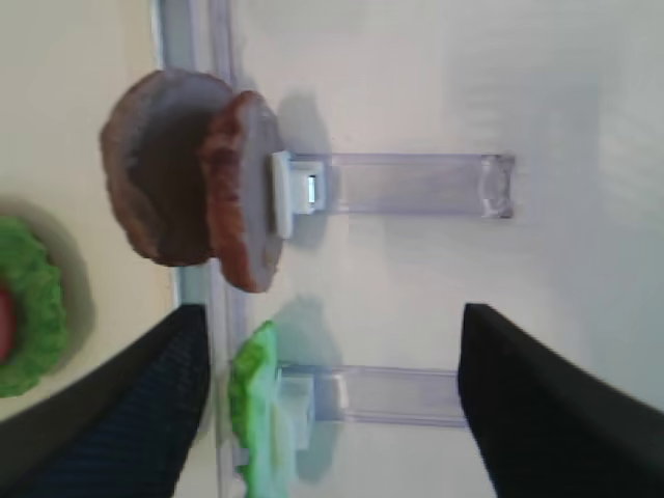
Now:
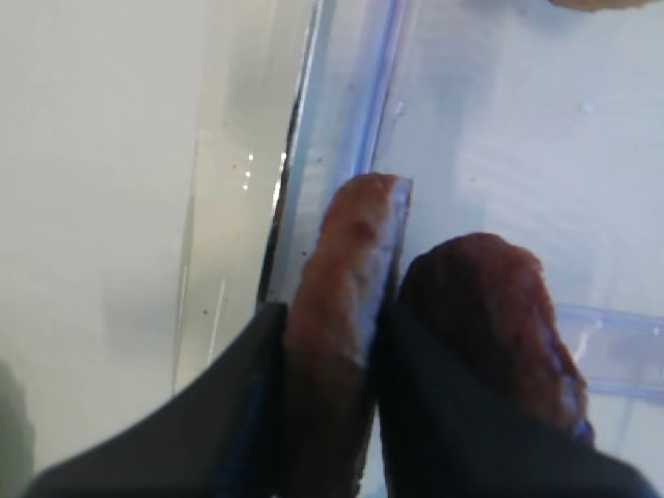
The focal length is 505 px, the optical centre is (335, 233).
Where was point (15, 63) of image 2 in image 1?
[44, 61]
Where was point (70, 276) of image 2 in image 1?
[87, 172]
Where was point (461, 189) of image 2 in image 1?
[297, 85]
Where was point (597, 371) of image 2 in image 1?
[431, 201]
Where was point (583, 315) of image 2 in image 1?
[409, 160]
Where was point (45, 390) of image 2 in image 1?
[86, 240]
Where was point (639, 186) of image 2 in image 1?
[426, 60]
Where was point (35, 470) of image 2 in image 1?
[89, 289]
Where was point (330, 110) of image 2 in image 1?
[205, 52]
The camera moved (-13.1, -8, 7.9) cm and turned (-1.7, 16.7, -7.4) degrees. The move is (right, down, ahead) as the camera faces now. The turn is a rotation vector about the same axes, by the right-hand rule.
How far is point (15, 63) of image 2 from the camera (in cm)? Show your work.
Same point in image 1: (44, 61)
Lens distortion: small
Without the rotation = (44, 61) rotated by (1.7, -16.7, 7.4) degrees = (-170, -59)
Parallax in x = -170 - 15 = -185 px
Pixels from centre = -170 - 335 = -505 px
Depth = (focal length * move right - pixels from centre * move ahead) / parallax = (505 * (-13.1) - (-505) * 7.9) / (-185) = (-6615.5 - (-3989.5)) / (-185) = -2626 / (-185) = 14.2 cm
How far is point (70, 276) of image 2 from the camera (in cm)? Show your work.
Same point in image 1: (87, 172)
Lens distortion: small
Without the rotation = (87, 172) rotated by (1.7, -16.7, 7.4) degrees = (-121, 92)
Parallax in x = -121 - 70 = -191 px
Pixels from centre = -121 - 335 = -456 px
Depth = (focal length * move right - pixels from centre * move ahead) / parallax = (505 * (-13.1) - (-456) * 7.9) / (-191) = (-6615.5 - (-3602.4)) / (-191) = -3013.1 / (-191) = 15.8 cm
